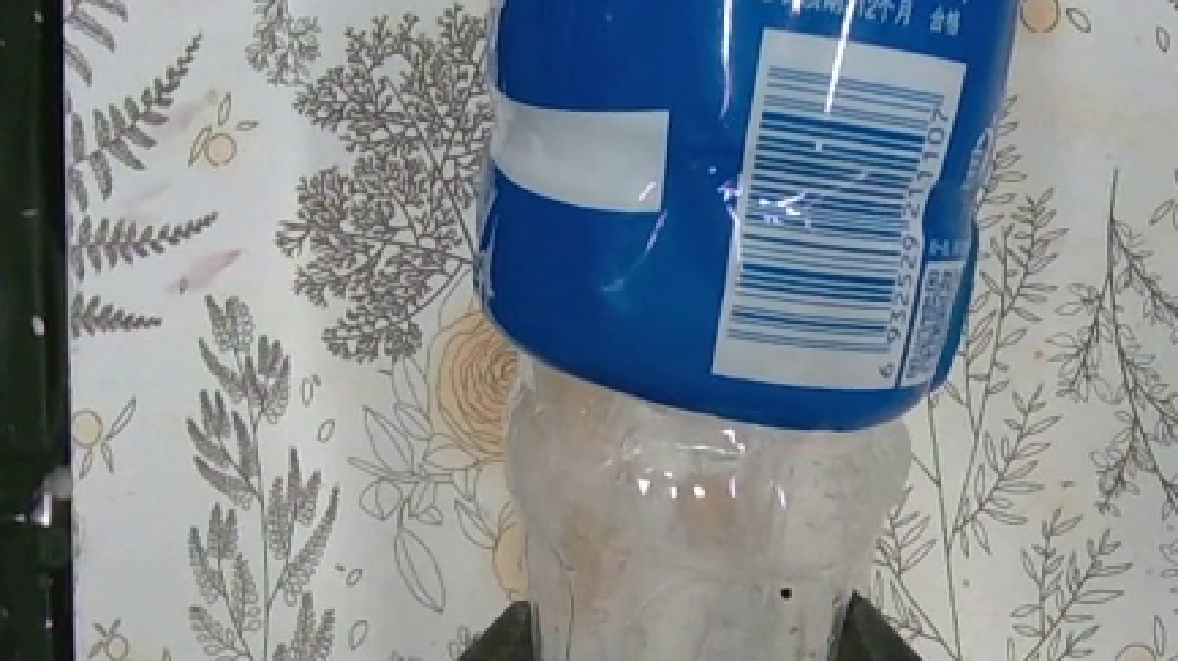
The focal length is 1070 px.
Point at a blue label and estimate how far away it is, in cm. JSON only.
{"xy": [760, 14], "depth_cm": 9.7}
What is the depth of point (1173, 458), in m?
0.240
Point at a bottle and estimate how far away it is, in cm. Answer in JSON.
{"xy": [697, 545], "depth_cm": 12.1}
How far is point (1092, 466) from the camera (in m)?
0.240
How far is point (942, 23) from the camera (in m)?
0.100
